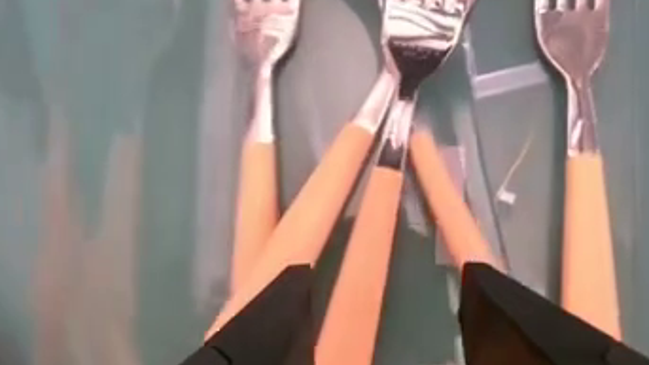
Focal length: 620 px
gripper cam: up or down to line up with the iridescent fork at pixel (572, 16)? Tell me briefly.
Up, in the image.
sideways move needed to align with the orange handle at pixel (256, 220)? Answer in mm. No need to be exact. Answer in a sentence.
It comes to 31 mm left.
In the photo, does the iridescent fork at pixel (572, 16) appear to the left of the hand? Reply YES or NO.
NO.
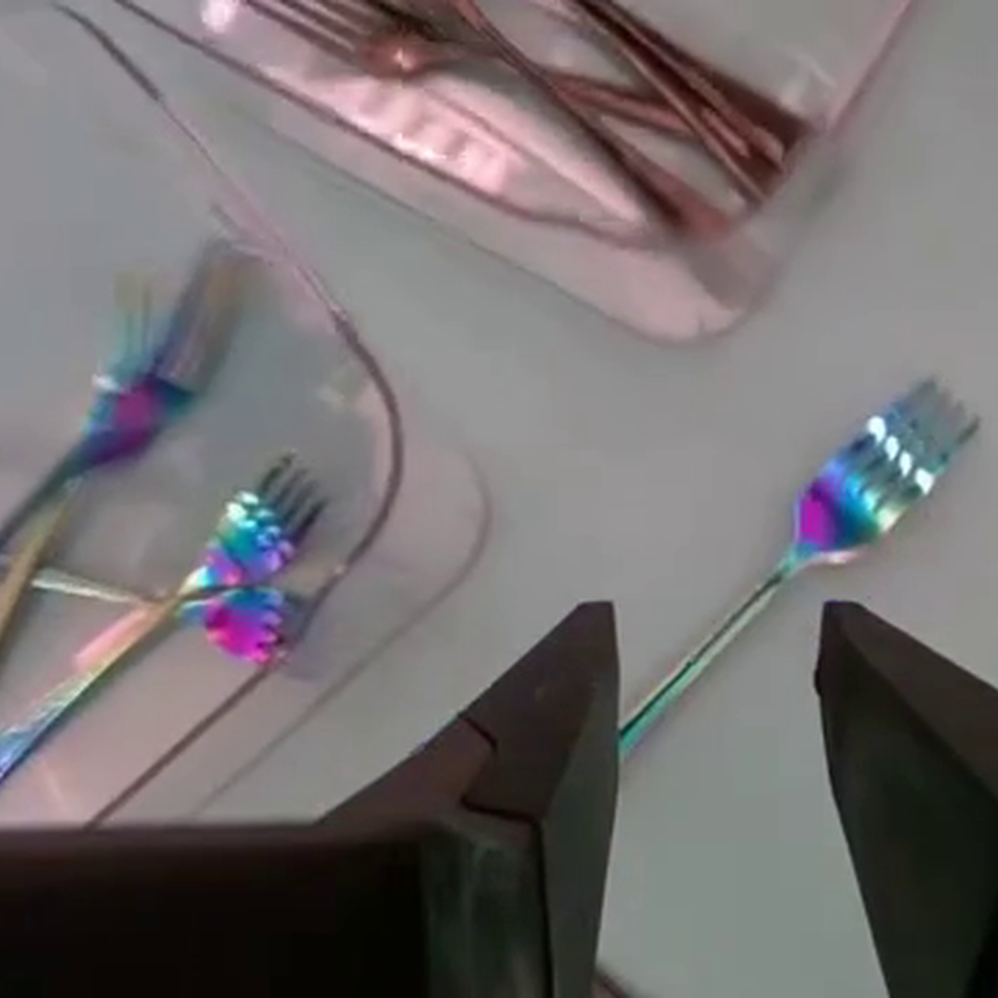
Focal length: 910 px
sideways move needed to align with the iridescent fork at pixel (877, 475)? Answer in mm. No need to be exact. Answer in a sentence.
It comes to 58 mm right.
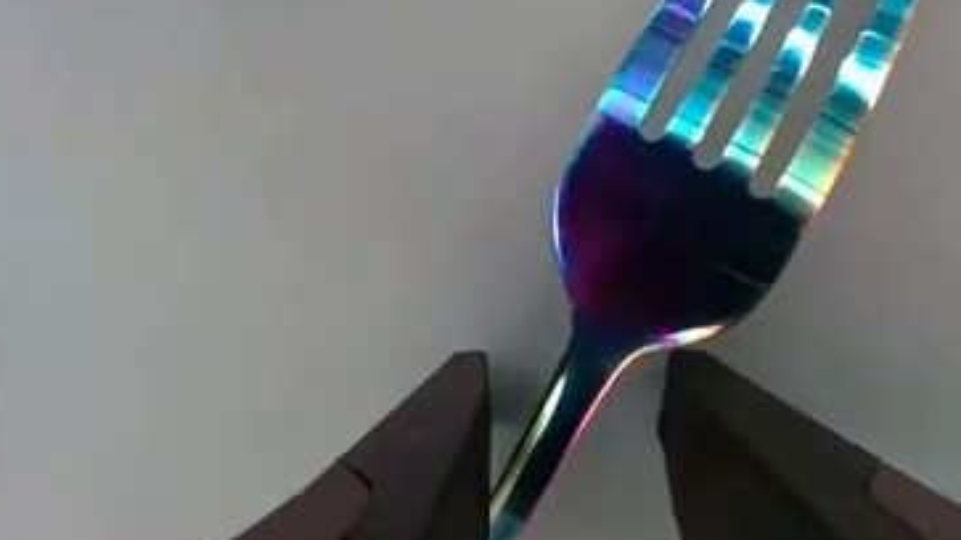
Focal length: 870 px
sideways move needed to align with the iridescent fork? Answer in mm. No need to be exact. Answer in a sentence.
It comes to 8 mm right.
